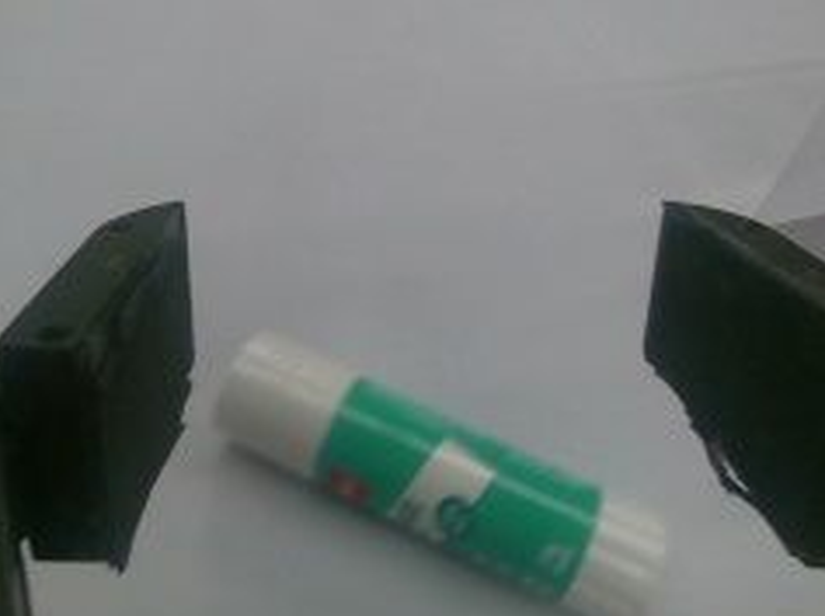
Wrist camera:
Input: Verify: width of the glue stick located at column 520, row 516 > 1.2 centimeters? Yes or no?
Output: Yes.
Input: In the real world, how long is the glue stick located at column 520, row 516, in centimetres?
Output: 10
